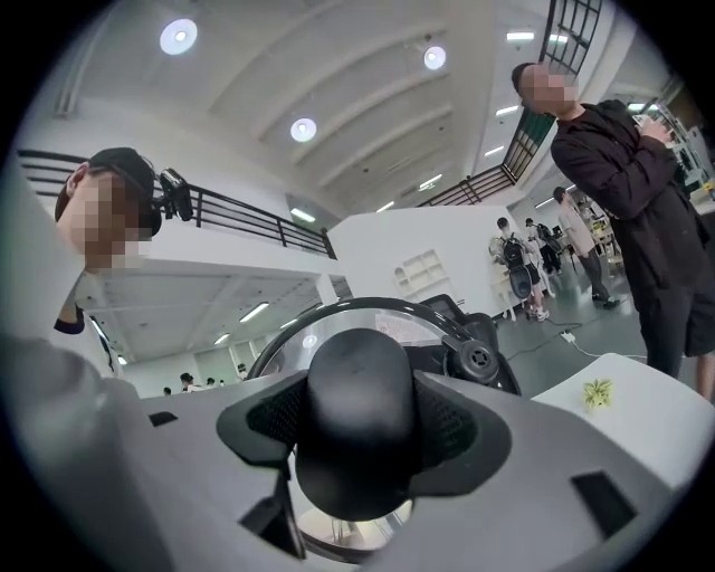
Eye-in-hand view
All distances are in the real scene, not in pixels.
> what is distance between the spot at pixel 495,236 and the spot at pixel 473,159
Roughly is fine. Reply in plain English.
Estimated: 5.9 metres.
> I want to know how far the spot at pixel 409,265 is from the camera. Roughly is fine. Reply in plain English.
Maybe 3.7 metres.
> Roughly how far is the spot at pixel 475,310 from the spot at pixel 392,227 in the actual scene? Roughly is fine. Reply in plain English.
Somewhere around 2.7 metres.
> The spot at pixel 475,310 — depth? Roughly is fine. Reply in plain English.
Maybe 3.2 metres.
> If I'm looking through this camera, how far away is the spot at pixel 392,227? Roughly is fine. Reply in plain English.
It's 4.0 metres away.
